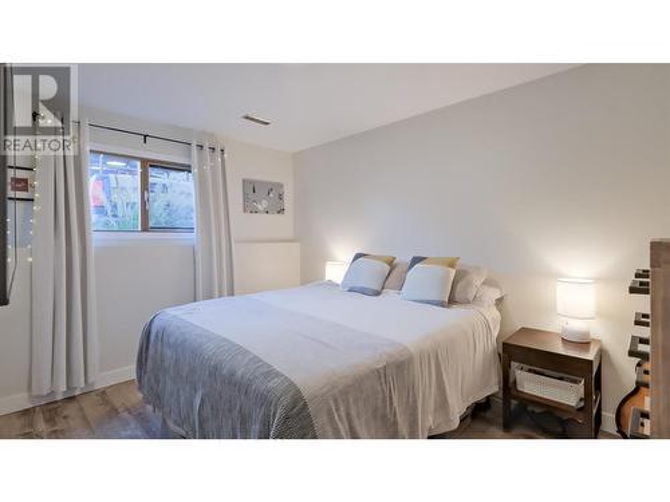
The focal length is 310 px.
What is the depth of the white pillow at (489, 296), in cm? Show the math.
Edges: (474, 295), (503, 295)
Real size ≈ 20.3 cm
Size in pixels = 503 − 474 = 29 px
Distance = focal length × real size ÷ size in pixels = 310 × 20.3 ÷ 29 = 217.0 cm
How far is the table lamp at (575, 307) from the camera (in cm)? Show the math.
Edges: (575, 278), (575, 342)
Real size ≈ 38.7 cm
Size in pixels = 342 − 278 = 64 px
Distance = focal length × real size ÷ size in pixels = 310 × 38.7 ÷ 64 = 187.5 cm
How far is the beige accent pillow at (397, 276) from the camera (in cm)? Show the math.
Edges: (402, 261), (391, 290)
Real size ≈ 27.5 cm
Size in pixels = √((402 − 391)² + (290 − 261)²) = 31 px
Distance = focal length × real size ÷ size in pixels = 310 × 27.5 ÷ 31 = 275.0 cm
